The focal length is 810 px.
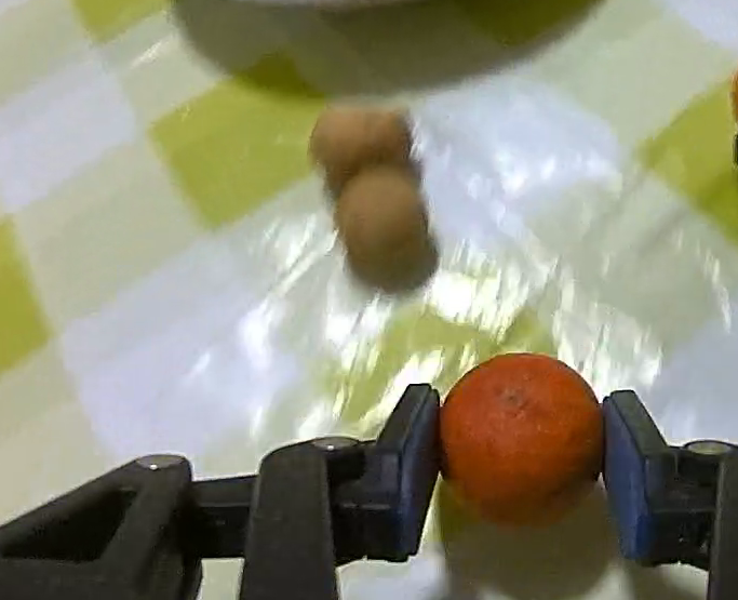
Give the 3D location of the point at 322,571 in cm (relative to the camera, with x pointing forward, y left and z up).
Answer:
(7.7, 0.5, -2.7)

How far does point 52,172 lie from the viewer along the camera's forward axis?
0.260m

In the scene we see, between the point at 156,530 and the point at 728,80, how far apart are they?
21.6 centimetres

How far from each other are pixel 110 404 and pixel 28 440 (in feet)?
0.091

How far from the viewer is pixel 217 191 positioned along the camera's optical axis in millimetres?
243

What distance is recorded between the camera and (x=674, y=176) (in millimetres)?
214

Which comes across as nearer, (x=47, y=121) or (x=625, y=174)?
(x=625, y=174)

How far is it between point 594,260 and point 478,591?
92mm

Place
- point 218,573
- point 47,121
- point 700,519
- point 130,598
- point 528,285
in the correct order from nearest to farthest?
point 130,598 < point 700,519 < point 218,573 < point 528,285 < point 47,121

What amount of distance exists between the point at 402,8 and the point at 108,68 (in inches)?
4.41

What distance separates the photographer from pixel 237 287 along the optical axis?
223 millimetres

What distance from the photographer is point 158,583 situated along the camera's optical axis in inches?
3.21

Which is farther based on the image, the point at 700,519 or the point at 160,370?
the point at 160,370

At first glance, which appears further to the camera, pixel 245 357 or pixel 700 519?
pixel 245 357

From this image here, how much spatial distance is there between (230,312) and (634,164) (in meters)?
0.122

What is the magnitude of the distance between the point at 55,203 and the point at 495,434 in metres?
0.175

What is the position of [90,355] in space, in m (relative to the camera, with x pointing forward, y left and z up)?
(0.220, 0.080, -0.017)

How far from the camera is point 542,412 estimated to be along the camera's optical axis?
0.144 metres

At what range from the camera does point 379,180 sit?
0.209 m

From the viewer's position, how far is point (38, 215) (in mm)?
250

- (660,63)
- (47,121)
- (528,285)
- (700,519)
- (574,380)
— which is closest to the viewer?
(700,519)

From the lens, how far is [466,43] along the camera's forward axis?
0.836ft

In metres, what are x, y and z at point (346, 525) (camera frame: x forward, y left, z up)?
(0.112, 0.004, -0.032)
